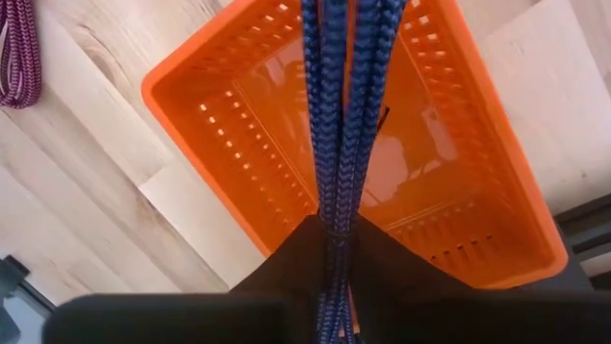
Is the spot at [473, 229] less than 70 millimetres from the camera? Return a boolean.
false
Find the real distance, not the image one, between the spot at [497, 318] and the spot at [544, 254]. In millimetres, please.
115 millimetres
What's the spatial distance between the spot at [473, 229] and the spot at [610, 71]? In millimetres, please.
102 millimetres
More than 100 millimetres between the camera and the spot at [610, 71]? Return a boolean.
true
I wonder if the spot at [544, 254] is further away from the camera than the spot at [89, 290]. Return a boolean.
false
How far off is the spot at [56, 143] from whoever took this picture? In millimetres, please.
236 millimetres
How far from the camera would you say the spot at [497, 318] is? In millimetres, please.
37 millimetres
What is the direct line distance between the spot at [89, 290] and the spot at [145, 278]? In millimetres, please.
73 millimetres
